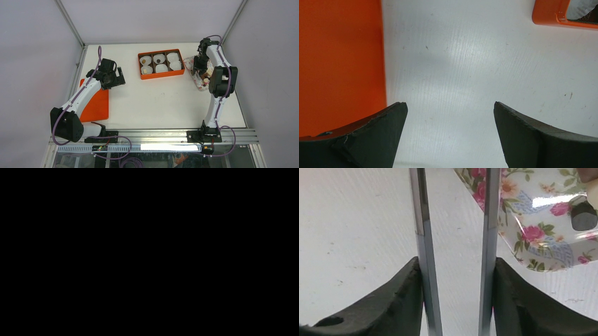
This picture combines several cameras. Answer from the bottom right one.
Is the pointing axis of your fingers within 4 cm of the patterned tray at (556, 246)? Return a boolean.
False
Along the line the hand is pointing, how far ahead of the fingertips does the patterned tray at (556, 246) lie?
About 5.6 cm
